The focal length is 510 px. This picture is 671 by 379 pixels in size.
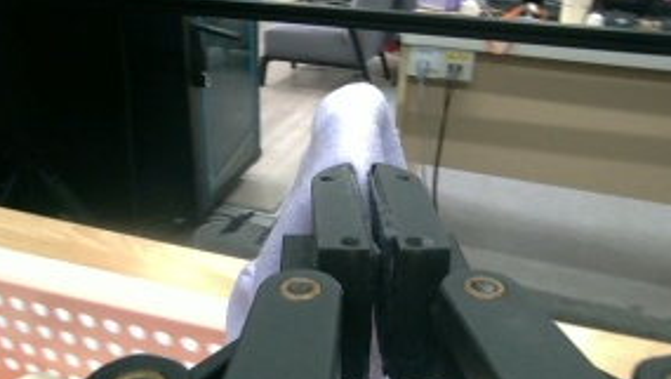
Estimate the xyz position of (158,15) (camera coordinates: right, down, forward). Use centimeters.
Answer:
(-47.1, -46.4, 134.1)

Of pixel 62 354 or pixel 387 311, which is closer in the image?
pixel 387 311

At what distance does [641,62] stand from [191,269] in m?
1.212

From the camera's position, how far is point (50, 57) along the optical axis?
1.335 meters

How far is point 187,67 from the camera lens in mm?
1408

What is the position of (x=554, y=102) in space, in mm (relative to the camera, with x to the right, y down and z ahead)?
(564, -225, 1330)

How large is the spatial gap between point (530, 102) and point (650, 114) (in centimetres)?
28.4

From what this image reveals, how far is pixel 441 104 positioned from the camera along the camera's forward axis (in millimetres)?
1408

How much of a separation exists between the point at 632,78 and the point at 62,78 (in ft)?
4.831

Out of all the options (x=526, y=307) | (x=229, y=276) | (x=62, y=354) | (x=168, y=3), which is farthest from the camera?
(x=168, y=3)

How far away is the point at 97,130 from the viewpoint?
4.742 ft

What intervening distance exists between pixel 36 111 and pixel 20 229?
1065 millimetres

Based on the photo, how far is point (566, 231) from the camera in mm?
1883

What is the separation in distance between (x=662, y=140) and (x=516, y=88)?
38.1cm

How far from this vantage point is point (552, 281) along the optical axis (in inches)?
63.31

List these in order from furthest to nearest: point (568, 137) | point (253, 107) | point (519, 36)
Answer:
point (253, 107)
point (568, 137)
point (519, 36)

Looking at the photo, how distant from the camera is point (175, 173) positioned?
5.076 feet

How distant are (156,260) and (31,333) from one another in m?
0.184

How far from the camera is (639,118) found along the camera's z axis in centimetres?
129.5

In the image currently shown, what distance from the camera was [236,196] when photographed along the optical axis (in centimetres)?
193.0

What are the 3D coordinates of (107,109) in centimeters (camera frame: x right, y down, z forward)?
(-64.5, -22.6, 142.0)

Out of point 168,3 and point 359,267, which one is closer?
point 359,267

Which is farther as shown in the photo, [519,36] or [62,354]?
[519,36]
